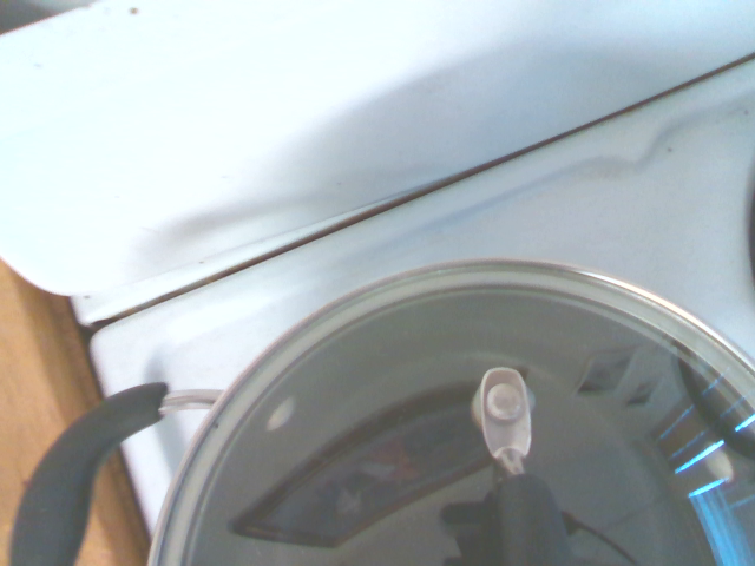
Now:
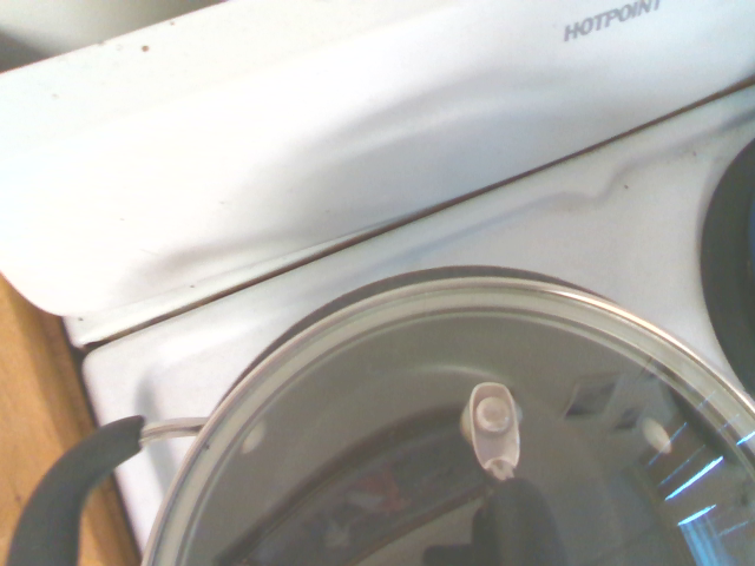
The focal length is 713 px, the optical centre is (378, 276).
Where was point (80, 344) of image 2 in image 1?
[88, 323]
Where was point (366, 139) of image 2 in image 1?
[379, 106]
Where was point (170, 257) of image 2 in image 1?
[173, 234]
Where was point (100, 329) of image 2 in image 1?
[108, 306]
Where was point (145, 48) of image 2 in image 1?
[136, 11]
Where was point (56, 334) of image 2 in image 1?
[63, 311]
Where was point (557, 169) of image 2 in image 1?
[593, 131]
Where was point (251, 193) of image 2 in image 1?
[256, 167]
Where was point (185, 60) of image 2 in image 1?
[176, 23]
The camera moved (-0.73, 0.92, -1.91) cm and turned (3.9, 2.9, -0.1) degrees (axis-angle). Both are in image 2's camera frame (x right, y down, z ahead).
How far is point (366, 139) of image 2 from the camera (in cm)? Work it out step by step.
In image 1: (379, 106)
Lens distortion: small
With the camera's turn undone = (379, 106) rotated by (-3.9, -2.9, 0.1) degrees = (343, 156)
Parallax in x = 343 - 366 = -23 px
Pixels from centre = 343 - 378 = -35 px
Depth = (focal length * move right - pixels from centre * move ahead) / parallax = (713 * (-0.73) - (-35) * (-1.91)) / (-23) = (-520.49 - 66.85) / (-23) = -587.34 / (-23) = 25.5 cm
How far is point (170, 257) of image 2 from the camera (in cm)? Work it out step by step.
In image 1: (173, 234)
Lens distortion: small
With the camera's turn undone = (173, 234) rotated by (-3.9, -2.9, 0.1) degrees = (134, 282)
Parallax in x = 134 - 170 = -36 px
Pixels from centre = 134 - 378 = -244 px
Depth = (focal length * move right - pixels from centre * move ahead) / parallax = (713 * (-0.73) - (-244) * (-1.91)) / (-36) = (-520.49 - 466.04) / (-36) = -986.53 / (-36) = 27.4 cm
